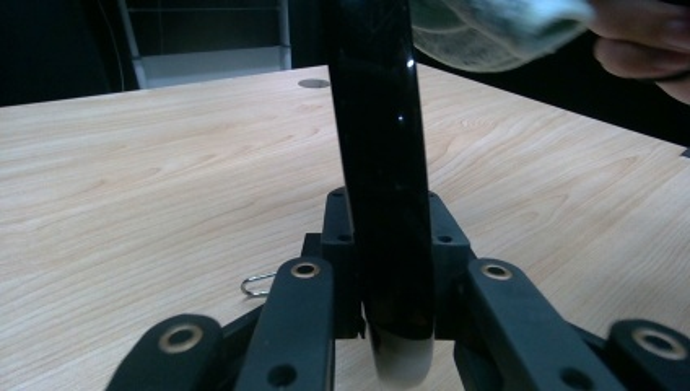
Question: Distance from point (306, 25) to point (194, 119) (inches)? Reply in plain English.
Answer: The real-world distance between point (194, 119) and point (306, 25) is approximately 69 inches.

Question: Please compute the straight-line distance between point (30, 48) and point (505, 210). Use inches. Reply in plain English.
Answer: distance from point (30, 48) to point (505, 210) is roughly 68 inches

Question: How far away from the viewer does point (492, 204) sit (inches)? Reply in plain English.
Answer: Point (492, 204) appears at a camera distance of 11 inches.

Question: Report the depth value at point (306, 25). Use inches. Reply in plain English.
Answer: Point (306, 25) sits 76 inches from the camera.

Question: Am I right that point (30, 48) is closer to the camera than point (96, 235), or not? (Y/N)
Answer: N

